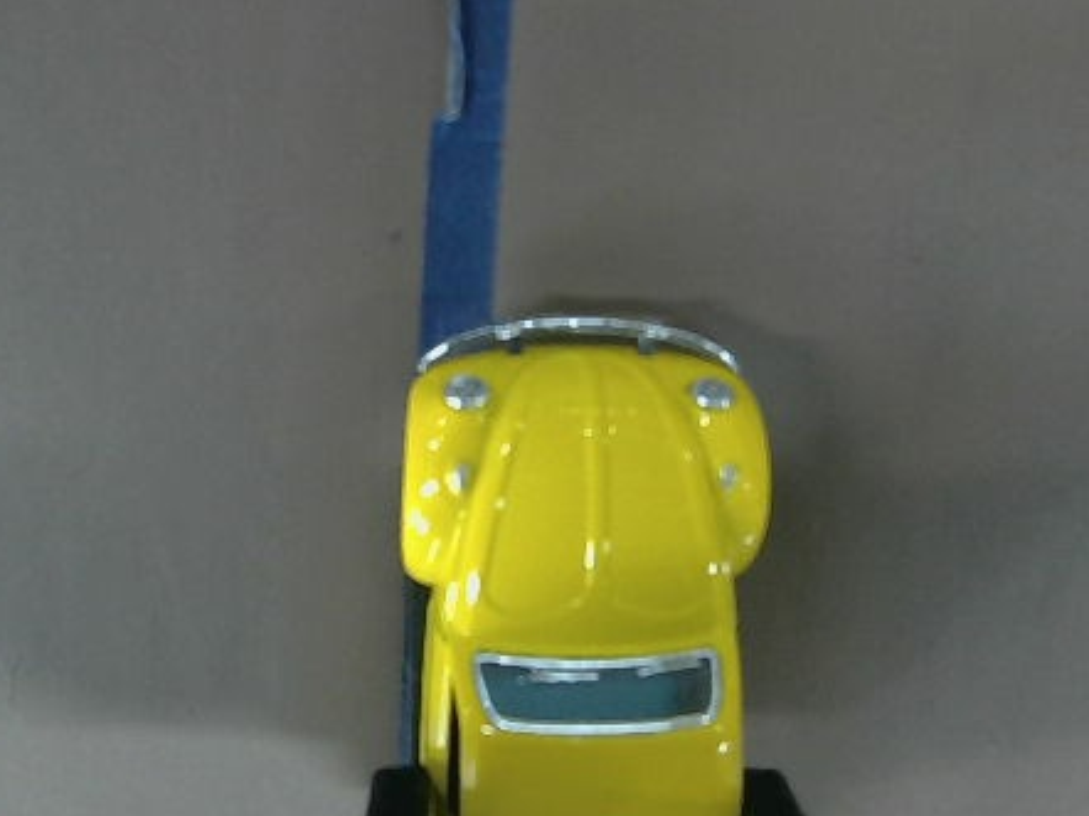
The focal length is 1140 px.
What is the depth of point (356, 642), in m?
0.170
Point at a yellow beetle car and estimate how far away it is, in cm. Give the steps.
Pixel: (587, 671)
Edges: (422, 665), (740, 665)
Size in pixels = 740 - 422 = 318 px
Actual size: about 3.9 cm
Distance = focal length * actual size / size in pixels = 1140 * 3.9 / 318 = 14.0 cm
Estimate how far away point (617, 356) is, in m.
0.141
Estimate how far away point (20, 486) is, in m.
0.163
